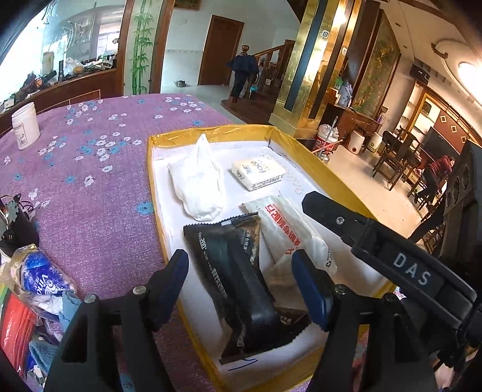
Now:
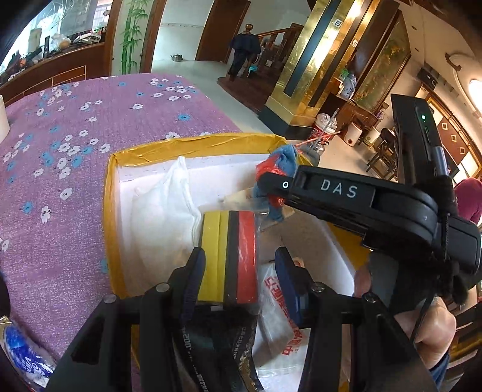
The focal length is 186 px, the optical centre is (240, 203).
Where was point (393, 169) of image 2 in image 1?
[399, 170]
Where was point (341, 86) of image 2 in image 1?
[337, 95]
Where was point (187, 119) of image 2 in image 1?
[200, 123]
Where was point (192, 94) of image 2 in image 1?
[202, 107]
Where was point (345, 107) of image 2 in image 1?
[344, 115]
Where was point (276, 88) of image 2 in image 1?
[277, 105]
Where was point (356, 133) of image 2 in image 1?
[359, 141]
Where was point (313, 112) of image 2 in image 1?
[315, 124]
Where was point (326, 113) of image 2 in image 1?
[327, 123]
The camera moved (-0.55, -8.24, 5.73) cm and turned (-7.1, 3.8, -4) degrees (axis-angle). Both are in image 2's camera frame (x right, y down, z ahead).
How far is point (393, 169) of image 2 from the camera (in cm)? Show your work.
Same point in image 1: (399, 170)
Lens distortion: too large to triangulate
Estimated depth ≈ 224.6 cm
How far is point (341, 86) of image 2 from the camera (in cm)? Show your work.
Same point in image 1: (337, 95)
Lens distortion: too large to triangulate
Estimated depth ≈ 159.2 cm
